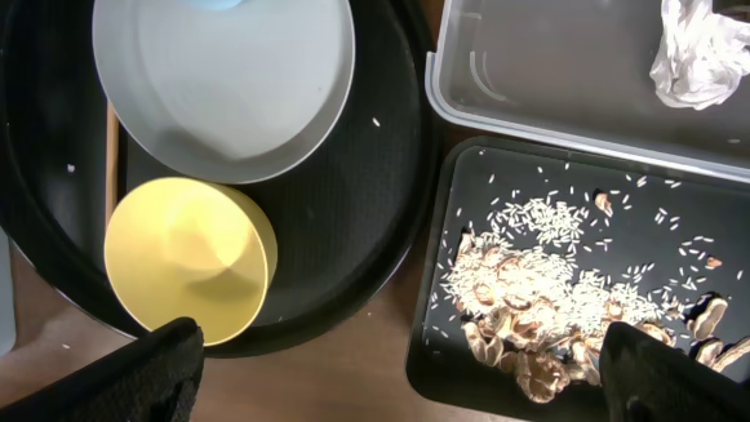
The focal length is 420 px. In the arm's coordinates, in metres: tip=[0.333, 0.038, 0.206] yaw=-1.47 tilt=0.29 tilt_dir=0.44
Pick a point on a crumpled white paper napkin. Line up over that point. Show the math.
Crumpled white paper napkin: pixel (693, 41)
Where the gripper would land: (428, 193)
Error right in the image ~ 0.145 m
Error up in the image ~ 0.095 m
Image right, in the arm's axes = (cos(yaw), sin(yaw)) = (cos(-1.47), sin(-1.47)) = (0.101, -0.995)
Image up, in the arm's axes = (-sin(yaw), cos(yaw)) = (0.995, 0.101)
Move = error right * image right + error up * image up = 0.145 * (0.101, -0.995) + 0.095 * (0.995, 0.101) = (0.109, -0.135) m
Goal = tip + move = (0.333, 0.038) + (0.109, -0.135) = (0.442, -0.097) m
Distance to move = sqrt(0.109**2 + (-0.135)**2) = 0.174 m
Lined up before the move (within 0.02 m)? 0.174 >= 0.02, so no
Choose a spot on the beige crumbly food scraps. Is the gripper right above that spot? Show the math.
Beige crumbly food scraps: pixel (557, 300)
Where the gripper would land: (428, 193)
Error right in the image ~ 0.096 m
Error up in the image ~ -0.078 m
Image right, in the arm's axes = (cos(yaw), sin(yaw)) = (cos(-1.47), sin(-1.47)) = (0.101, -0.995)
Image up, in the arm's axes = (-sin(yaw), cos(yaw)) = (0.995, 0.101)
Move = error right * image right + error up * image up = 0.096 * (0.101, -0.995) + (-0.078) * (0.995, 0.101) = (-0.068, -0.103) m
Goal = tip + move = (0.333, 0.038) + (-0.068, -0.103) = (0.265, -0.065) m
Distance to move = sqrt((-0.068)**2 + (-0.103)**2) = 0.123 m
Lined up (within 0.02 m)? 0.123 >= 0.02, so no
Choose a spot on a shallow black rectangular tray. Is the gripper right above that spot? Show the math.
Shallow black rectangular tray: pixel (444, 343)
Where the gripper would land: (428, 193)
Error right in the image ~ 0.015 m
Error up in the image ~ -0.119 m
Image right, in the arm's axes = (cos(yaw), sin(yaw)) = (cos(-1.47), sin(-1.47)) = (0.101, -0.995)
Image up, in the arm's axes = (-sin(yaw), cos(yaw)) = (0.995, 0.101)
Move = error right * image right + error up * image up = 0.015 * (0.101, -0.995) + (-0.119) * (0.995, 0.101) = (-0.117, -0.027) m
Goal = tip + move = (0.333, 0.038) + (-0.117, -0.027) = (0.216, 0.011) m
Distance to move = sqrt((-0.117)**2 + (-0.027)**2) = 0.120 m
Lined up (within 0.02 m)? 0.120 >= 0.02, so no
